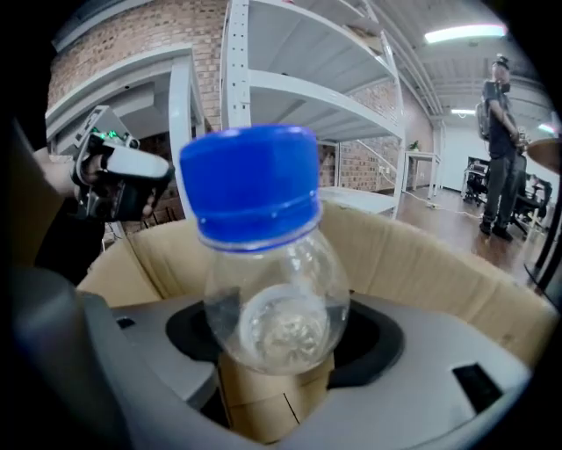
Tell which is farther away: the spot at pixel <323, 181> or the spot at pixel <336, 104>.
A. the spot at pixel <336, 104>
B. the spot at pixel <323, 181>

B

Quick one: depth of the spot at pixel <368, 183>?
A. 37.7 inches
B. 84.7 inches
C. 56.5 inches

C

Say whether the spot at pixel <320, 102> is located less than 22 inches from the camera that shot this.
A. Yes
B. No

A

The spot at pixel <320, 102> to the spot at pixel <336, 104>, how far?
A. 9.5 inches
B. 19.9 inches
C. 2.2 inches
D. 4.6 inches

C

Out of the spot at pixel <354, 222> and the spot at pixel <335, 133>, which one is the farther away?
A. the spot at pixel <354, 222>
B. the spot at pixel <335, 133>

B

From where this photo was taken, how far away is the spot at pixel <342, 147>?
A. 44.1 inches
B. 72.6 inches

A

